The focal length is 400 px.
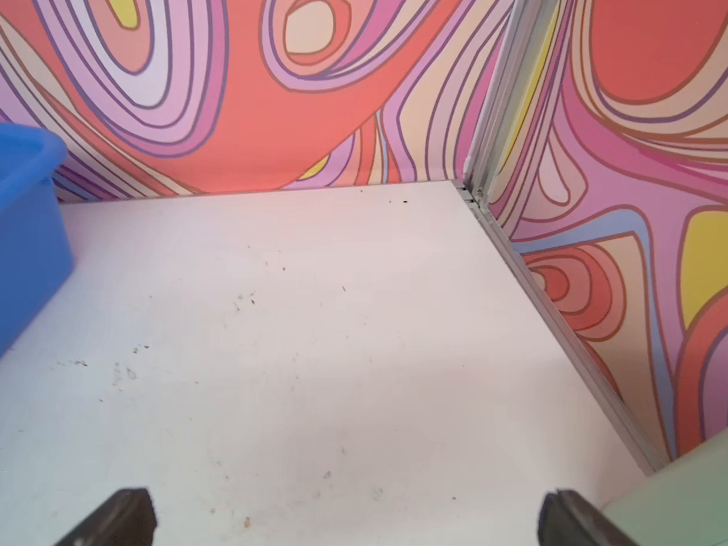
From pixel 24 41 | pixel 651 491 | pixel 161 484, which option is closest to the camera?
pixel 651 491

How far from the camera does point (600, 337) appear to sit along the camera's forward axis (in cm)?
44.1

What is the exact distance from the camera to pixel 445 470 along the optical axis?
31.6 cm

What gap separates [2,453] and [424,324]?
36.5cm

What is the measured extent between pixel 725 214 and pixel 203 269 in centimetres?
47.0

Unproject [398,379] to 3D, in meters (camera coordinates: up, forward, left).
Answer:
(-0.093, 0.371, -0.031)

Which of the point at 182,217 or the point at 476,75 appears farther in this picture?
the point at 476,75

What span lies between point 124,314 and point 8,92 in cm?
28.6

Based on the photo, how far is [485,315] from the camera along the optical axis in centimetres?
43.5

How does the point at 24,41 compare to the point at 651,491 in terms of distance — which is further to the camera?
the point at 24,41

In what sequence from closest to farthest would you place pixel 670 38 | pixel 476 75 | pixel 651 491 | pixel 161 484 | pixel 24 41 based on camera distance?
1. pixel 651 491
2. pixel 161 484
3. pixel 670 38
4. pixel 24 41
5. pixel 476 75

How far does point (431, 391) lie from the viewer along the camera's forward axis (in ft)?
1.197

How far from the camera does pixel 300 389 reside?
35.1cm

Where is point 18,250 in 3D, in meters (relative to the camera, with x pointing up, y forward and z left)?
(0.017, 0.331, 0.291)

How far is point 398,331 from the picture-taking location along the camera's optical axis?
41.0 cm

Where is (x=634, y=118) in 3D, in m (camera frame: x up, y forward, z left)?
(0.133, 0.383, -0.250)

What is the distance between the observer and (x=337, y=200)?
55.5 centimetres

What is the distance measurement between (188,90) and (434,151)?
1.125 feet

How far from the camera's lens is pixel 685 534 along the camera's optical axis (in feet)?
0.700

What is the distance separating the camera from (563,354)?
41.3 cm

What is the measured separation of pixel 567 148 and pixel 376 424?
0.360 meters

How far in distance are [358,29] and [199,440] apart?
44.9 cm

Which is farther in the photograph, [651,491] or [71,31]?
[71,31]
